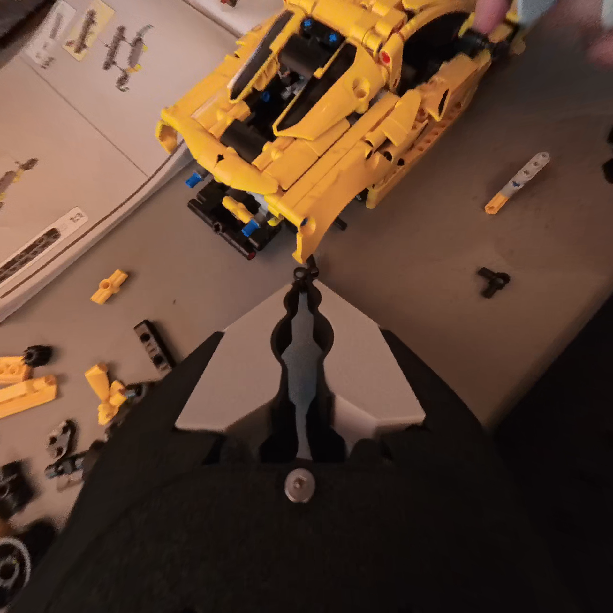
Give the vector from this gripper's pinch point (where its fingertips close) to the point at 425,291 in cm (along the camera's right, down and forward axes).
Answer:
(7.2, 0.6, 0.3)

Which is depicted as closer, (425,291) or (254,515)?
(254,515)

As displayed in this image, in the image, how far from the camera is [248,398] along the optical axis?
7.1 cm

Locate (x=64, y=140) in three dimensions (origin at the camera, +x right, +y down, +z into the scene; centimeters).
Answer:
(-18.2, -12.5, 19.4)

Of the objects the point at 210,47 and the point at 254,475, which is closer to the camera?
the point at 254,475

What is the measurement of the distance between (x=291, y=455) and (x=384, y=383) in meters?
0.092

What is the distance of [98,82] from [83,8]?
7.0cm

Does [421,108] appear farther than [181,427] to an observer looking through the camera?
Yes

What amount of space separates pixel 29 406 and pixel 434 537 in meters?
0.214

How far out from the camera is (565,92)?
180mm

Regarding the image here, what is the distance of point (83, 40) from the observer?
205 millimetres

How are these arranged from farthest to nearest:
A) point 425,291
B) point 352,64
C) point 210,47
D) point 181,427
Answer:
point 210,47, point 425,291, point 352,64, point 181,427

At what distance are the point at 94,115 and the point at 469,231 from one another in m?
0.285

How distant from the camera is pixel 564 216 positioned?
160mm

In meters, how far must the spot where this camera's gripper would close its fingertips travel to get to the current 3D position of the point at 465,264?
0.098

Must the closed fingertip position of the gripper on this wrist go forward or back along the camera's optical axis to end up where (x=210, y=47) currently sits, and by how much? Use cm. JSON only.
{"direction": "forward", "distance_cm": 3.8}

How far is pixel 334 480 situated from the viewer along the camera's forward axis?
0.165ft

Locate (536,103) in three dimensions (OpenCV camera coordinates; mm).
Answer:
(161, -142, 180)

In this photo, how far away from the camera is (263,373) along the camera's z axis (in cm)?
7.8

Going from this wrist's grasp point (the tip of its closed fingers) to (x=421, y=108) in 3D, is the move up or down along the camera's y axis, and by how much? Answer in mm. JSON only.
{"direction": "up", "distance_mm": 89}

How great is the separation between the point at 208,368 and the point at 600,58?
240 mm

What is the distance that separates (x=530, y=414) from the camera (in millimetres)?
126

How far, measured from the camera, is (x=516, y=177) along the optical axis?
0.148 meters

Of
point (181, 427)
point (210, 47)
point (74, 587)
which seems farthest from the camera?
point (210, 47)

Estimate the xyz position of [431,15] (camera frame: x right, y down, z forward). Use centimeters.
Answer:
(5.7, -13.2, 11.7)

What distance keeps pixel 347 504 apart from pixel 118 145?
255 mm

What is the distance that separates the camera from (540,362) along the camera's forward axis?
142 millimetres
